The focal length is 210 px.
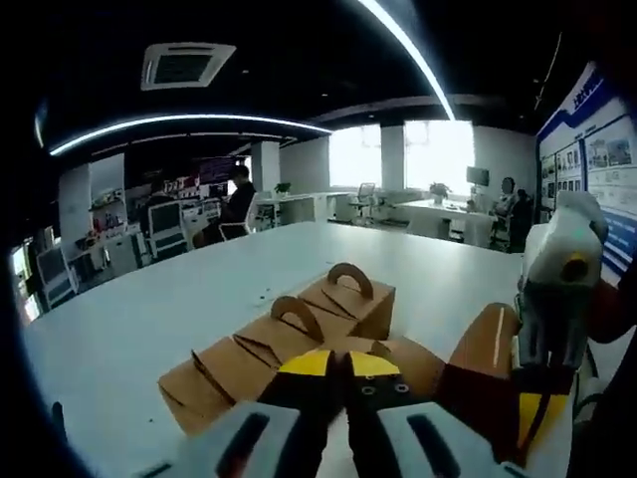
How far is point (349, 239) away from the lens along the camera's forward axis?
822 mm

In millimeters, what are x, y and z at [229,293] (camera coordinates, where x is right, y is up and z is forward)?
(-238, -82, 429)

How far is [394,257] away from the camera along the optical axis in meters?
0.621

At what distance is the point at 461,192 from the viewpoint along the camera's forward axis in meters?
3.502

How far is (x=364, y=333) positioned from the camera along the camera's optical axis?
0.227m

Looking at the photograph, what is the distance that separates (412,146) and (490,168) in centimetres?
169.9

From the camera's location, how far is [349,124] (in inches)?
167.29

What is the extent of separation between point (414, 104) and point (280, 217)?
3524 mm

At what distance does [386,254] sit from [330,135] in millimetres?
5049

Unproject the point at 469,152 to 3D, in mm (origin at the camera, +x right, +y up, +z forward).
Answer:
(2655, 2054, 3143)

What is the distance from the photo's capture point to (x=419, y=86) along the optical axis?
7.641 ft

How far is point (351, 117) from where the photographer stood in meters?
3.987

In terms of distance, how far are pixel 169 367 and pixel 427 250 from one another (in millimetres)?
755

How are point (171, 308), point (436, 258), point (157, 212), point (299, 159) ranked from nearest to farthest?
point (171, 308)
point (436, 258)
point (157, 212)
point (299, 159)

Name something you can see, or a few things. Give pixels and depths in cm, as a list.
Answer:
- boxes (289, 339): 18.1 cm

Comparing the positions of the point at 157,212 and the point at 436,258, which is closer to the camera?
the point at 436,258

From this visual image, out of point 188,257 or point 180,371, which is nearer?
point 180,371

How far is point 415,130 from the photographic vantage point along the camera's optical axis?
3.607 meters
